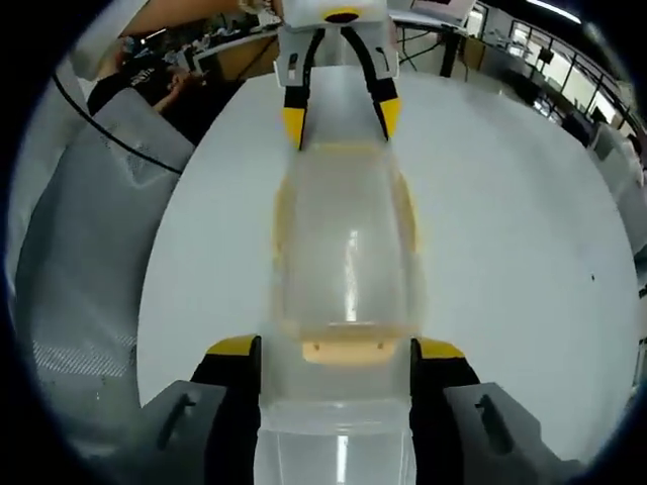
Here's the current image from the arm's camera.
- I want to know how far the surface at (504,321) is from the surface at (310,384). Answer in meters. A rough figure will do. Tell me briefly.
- Best guess: 0.16 m.
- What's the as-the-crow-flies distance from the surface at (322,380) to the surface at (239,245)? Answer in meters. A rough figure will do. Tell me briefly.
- Roughly 0.13 m.
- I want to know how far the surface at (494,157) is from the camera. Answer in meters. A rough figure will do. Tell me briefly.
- It's 0.21 m away.
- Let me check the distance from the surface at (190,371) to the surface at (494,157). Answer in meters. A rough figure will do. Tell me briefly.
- I get 0.42 m.
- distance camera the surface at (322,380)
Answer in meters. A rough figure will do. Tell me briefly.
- Roughly 0.13 m.
